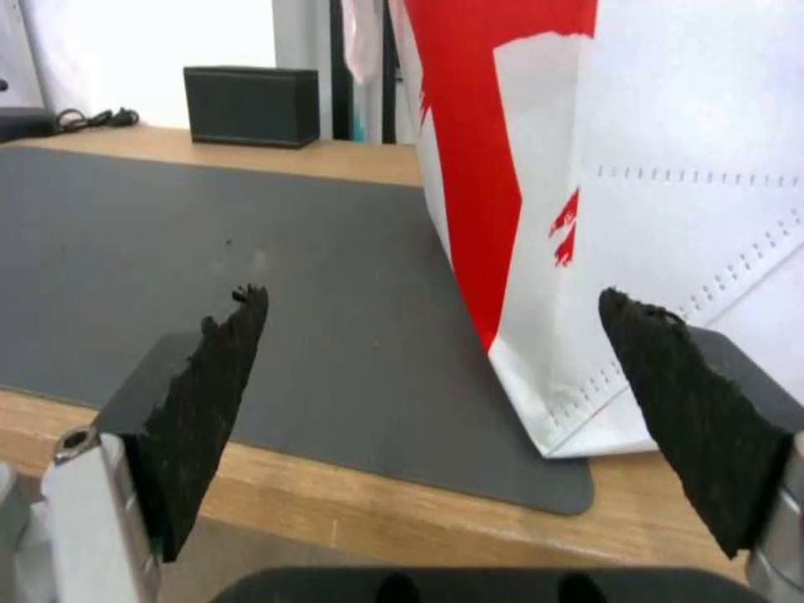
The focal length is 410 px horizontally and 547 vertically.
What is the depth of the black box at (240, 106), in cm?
71.9
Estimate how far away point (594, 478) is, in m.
0.198
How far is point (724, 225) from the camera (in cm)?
16.8
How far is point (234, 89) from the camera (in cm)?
69.8
